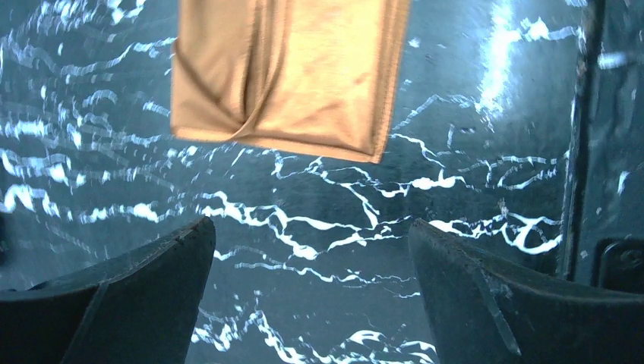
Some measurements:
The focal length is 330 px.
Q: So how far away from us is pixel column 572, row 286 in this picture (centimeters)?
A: Close to 8 cm.
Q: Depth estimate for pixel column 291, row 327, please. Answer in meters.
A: It's roughly 0.30 m from the lens.
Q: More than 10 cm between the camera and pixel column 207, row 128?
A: yes
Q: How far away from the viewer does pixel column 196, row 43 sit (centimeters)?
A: Estimated at 25 cm.
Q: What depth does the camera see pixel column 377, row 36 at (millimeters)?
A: That's 223 mm.
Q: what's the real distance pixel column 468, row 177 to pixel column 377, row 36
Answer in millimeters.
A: About 116 mm apart.
